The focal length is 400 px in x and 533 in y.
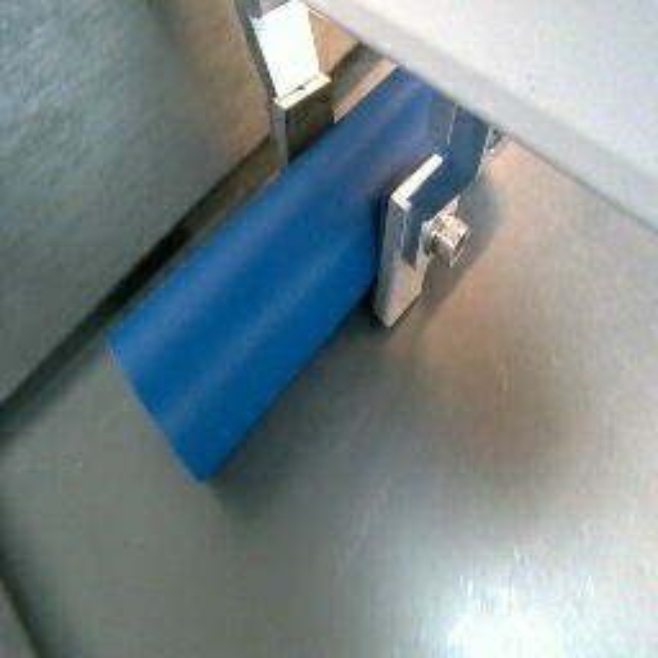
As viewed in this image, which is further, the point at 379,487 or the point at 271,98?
the point at 271,98

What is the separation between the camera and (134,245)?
0.15m

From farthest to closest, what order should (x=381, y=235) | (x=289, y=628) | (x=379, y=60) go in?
1. (x=379, y=60)
2. (x=381, y=235)
3. (x=289, y=628)

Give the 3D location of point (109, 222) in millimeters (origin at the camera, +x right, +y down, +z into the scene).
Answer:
(-77, -30, 145)

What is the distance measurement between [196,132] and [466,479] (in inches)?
5.39

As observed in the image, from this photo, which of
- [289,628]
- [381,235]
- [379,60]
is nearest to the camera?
[289,628]

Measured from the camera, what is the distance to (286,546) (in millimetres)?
113

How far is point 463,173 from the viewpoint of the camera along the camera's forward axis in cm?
11.9

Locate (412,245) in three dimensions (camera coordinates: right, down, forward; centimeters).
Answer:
(2.8, -2.0, 12.3)

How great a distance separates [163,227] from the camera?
0.504 feet

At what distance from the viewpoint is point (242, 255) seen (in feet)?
0.38

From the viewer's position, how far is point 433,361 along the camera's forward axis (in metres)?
0.14

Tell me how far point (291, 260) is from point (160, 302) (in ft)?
0.12

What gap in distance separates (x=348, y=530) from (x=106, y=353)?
9.7 centimetres

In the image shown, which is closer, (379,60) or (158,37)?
(158,37)

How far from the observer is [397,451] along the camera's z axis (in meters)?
0.12

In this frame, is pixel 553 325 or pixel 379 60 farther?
pixel 379 60

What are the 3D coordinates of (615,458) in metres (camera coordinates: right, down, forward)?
(0.087, 0.028, 0.118)

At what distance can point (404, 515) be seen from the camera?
4.52 inches

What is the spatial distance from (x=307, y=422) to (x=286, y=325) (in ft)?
0.08

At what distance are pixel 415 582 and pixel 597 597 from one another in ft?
0.15

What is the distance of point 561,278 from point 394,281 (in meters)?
0.07

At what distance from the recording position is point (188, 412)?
0.349ft
